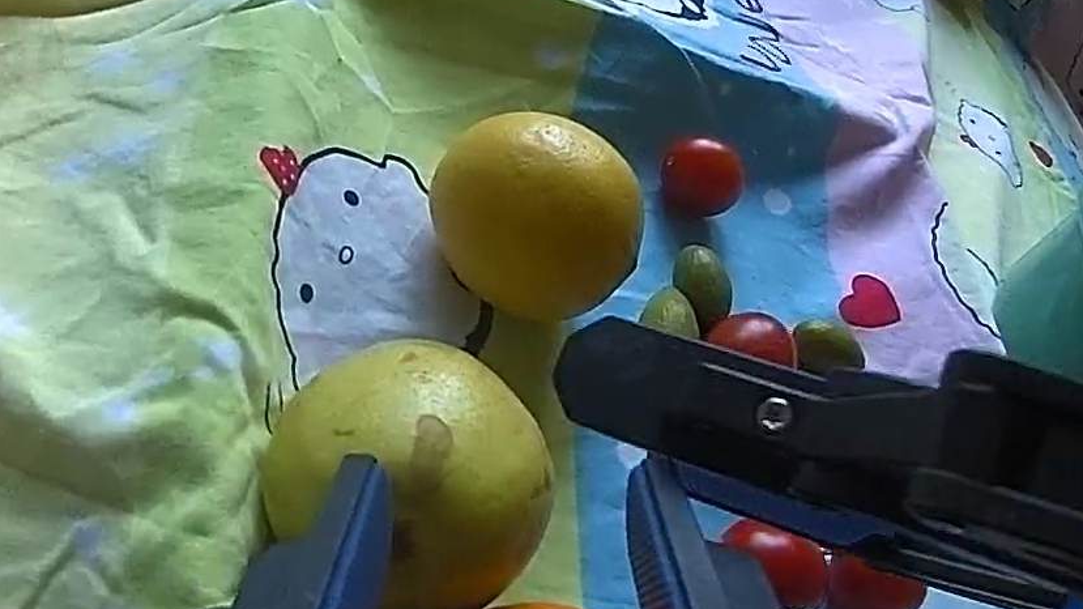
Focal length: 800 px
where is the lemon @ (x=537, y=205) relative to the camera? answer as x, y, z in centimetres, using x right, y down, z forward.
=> 0.4, -1.7, 18.9
